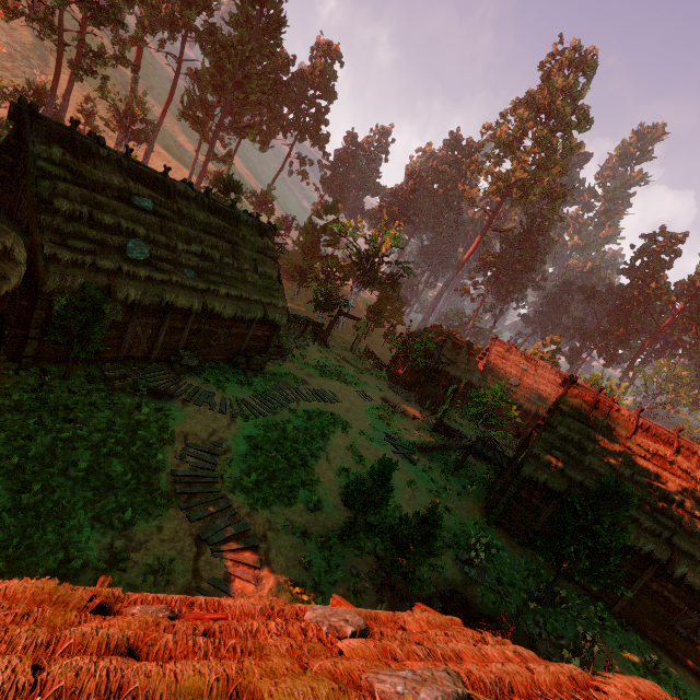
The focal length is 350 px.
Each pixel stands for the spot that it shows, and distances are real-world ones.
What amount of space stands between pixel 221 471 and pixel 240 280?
408 inches

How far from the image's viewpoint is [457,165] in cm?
7081

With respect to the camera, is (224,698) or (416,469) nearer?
(224,698)

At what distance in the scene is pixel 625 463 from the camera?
16.5 meters

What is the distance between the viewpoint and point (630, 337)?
2387 inches

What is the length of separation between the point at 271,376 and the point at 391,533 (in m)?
12.3

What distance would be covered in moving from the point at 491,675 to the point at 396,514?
1227 centimetres

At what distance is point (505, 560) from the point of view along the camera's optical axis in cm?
1584

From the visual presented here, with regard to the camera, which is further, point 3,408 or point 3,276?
point 3,408

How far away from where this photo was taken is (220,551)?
9961 millimetres

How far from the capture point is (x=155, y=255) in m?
15.0

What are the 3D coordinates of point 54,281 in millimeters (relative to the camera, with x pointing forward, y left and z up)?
(11594, 9800, 2264)

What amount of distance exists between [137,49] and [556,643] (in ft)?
219

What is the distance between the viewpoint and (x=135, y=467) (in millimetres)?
11000

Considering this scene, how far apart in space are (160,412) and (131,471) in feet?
9.21

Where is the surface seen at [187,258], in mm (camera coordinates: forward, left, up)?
(16188, 7512, 4224)

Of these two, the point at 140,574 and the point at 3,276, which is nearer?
the point at 140,574

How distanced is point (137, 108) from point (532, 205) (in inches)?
2582

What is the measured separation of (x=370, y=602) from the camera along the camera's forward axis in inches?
434

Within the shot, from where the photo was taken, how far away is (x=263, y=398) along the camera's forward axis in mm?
18203

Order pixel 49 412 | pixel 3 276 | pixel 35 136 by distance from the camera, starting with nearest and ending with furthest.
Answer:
pixel 3 276 → pixel 49 412 → pixel 35 136

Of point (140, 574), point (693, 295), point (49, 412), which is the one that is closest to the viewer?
point (140, 574)

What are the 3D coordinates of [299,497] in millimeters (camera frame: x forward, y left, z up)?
(13500, 1962, -5674)
